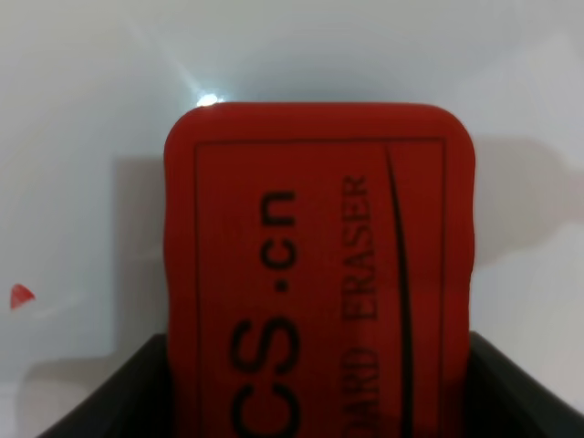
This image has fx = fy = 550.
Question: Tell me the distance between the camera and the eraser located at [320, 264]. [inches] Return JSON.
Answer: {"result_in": 3.5}

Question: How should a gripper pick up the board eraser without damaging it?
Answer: Grip it gently but firmly by its two opposite sides, keeping it level as it lifts.

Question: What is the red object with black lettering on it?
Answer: It is a board eraser.

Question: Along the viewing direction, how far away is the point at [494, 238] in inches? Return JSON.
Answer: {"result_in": 4.8}

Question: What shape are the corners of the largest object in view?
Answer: They are rounded.

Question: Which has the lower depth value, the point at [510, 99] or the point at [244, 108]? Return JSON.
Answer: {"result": "point at [244, 108]"}

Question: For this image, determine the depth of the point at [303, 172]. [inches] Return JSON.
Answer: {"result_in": 3.5}

